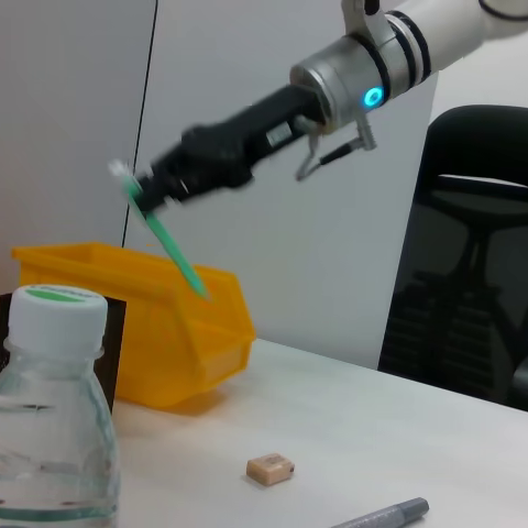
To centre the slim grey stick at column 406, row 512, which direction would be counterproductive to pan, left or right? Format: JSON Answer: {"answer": "left"}
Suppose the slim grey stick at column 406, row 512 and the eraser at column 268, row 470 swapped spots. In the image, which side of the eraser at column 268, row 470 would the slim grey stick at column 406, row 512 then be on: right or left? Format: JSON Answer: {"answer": "left"}
